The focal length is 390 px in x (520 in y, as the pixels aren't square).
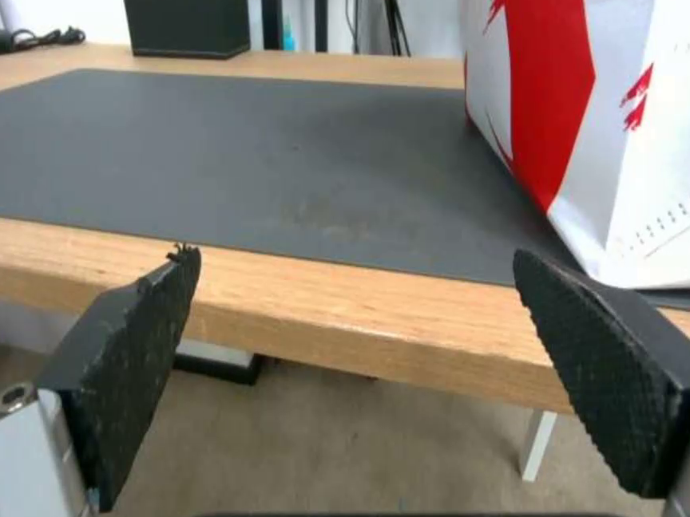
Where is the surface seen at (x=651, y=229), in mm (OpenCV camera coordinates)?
(175, -13, 227)

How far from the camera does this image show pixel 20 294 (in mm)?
264

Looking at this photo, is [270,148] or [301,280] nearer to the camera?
[301,280]

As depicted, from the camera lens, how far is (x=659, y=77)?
197 millimetres

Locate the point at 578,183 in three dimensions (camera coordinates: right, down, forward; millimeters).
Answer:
(138, -33, 234)

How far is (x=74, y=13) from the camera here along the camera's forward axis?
0.892 m

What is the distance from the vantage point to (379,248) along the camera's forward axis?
0.271 metres

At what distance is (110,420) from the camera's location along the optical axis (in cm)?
8.0

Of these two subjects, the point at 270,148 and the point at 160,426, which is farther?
the point at 160,426

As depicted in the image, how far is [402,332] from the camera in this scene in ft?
0.723

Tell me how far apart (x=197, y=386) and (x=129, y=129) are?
913 millimetres

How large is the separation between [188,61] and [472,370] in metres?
0.706

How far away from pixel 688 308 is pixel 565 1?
15.3 centimetres

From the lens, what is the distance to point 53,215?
0.297 metres

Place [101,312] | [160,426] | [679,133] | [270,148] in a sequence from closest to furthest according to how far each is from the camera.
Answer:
[101,312]
[679,133]
[270,148]
[160,426]

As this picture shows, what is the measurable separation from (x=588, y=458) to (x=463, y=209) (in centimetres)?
107.2

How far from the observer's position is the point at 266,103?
51.0 cm

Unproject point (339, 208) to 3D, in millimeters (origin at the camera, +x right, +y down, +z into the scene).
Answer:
(-5, -30, 308)

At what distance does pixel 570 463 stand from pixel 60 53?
1.454 metres

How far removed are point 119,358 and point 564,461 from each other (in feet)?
4.121

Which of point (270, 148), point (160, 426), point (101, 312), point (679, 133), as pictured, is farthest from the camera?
point (160, 426)

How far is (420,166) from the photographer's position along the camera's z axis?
36.9cm
